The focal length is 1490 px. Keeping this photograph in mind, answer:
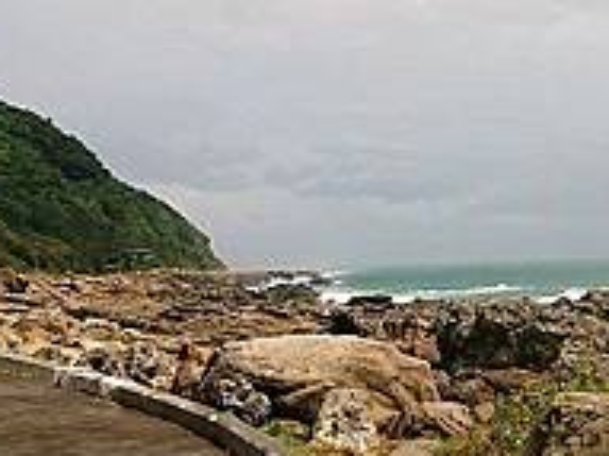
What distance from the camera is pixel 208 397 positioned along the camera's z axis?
15.6m

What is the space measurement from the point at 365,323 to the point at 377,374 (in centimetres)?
1415

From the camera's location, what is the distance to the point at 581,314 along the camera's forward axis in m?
31.2

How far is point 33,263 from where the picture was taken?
2964 inches

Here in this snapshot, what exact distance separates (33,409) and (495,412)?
186 inches

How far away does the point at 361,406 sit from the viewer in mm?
14587

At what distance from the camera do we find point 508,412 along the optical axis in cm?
1447

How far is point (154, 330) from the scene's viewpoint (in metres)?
34.4

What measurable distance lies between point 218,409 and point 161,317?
2309cm

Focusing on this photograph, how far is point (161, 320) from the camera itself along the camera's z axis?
36.9 meters

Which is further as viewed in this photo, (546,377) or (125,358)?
(125,358)

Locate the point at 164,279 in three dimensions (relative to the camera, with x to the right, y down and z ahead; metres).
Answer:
(-6.61, 2.41, 72.44)

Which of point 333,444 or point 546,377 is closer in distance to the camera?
point 333,444

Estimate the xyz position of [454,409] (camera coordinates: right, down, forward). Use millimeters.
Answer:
(1586, 1913, 15710)

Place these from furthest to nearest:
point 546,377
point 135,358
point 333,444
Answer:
point 135,358
point 546,377
point 333,444

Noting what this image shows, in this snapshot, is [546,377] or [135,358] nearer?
[546,377]

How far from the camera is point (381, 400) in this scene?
15.5 meters

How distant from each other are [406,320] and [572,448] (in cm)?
2380

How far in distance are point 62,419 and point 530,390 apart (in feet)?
17.9

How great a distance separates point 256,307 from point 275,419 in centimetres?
3005

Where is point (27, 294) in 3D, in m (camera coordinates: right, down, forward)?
(-7.92, 1.90, 44.12)

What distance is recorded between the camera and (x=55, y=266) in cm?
7895

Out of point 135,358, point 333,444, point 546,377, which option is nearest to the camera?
point 333,444
